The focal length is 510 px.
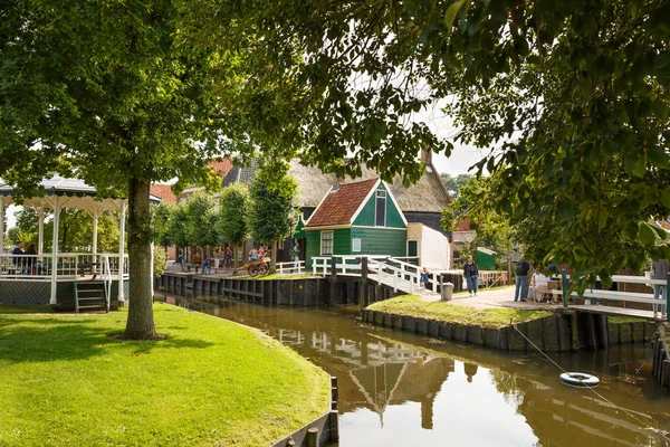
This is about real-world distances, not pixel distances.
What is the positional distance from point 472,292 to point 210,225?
2162 cm

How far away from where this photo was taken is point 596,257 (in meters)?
3.23

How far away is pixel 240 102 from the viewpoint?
552 cm

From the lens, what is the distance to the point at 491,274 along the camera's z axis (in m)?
28.9

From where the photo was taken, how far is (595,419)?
901cm

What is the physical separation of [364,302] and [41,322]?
1426 centimetres

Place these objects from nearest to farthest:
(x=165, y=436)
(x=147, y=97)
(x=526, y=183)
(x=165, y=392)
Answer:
1. (x=526, y=183)
2. (x=165, y=436)
3. (x=165, y=392)
4. (x=147, y=97)

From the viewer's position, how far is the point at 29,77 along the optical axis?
6840mm

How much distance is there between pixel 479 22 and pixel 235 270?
104ft

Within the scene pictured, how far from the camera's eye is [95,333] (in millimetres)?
10938

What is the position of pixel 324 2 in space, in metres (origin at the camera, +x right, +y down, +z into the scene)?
(-0.10, -1.99, 4.64)

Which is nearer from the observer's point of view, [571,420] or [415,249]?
[571,420]

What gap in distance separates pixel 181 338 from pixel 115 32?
22.0 ft

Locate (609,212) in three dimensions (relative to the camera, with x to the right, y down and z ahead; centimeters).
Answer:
(160, -6, 301)

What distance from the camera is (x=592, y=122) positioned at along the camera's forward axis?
272 cm

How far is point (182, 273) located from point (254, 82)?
108ft

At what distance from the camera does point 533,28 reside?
3.37 m

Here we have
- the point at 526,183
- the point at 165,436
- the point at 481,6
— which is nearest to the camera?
the point at 481,6

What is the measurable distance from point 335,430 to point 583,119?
5.90m

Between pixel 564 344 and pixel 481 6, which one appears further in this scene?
pixel 564 344

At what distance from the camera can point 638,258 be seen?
2.98 metres

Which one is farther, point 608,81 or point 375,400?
point 375,400

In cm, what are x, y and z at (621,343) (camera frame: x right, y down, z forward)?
(905, 379, 1625)
